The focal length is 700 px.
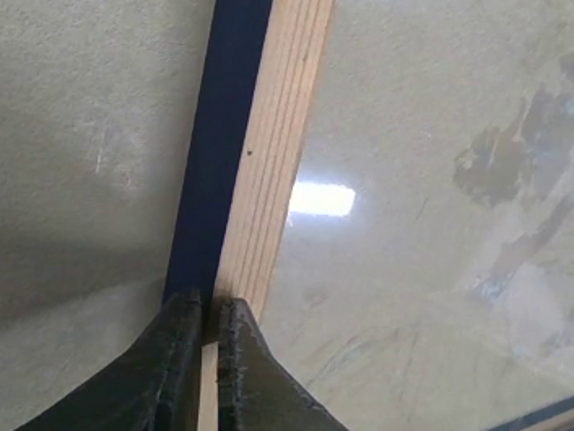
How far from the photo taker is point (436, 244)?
0.218 meters

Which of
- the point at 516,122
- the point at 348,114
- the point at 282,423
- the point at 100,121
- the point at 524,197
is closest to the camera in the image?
the point at 282,423

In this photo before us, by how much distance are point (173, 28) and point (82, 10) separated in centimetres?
1.9

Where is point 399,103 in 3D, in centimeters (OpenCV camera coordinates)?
(2.9, -2.9, 18.2)

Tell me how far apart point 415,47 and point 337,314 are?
0.255 ft

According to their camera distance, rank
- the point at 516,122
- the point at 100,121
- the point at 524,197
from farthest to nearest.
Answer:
1. the point at 524,197
2. the point at 516,122
3. the point at 100,121

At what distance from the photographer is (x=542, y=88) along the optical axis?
21.7cm

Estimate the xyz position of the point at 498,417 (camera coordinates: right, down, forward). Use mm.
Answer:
(88, 84, 298)

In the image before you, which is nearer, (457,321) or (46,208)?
(46,208)

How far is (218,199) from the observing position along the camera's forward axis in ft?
0.467

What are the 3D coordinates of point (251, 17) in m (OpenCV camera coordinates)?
(-0.007, -0.038, 0.131)

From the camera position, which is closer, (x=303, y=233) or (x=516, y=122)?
(x=303, y=233)

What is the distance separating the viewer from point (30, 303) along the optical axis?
0.141m

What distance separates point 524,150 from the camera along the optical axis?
0.226 metres

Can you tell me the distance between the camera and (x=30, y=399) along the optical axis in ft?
0.497

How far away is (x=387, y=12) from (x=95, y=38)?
0.073m

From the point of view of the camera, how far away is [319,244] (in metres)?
0.187

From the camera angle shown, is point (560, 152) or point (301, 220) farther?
point (560, 152)

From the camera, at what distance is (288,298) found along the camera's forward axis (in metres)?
0.188

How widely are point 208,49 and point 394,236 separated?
89mm

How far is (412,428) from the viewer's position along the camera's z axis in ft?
0.849

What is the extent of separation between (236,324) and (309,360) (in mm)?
88

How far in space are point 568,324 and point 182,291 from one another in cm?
21.0
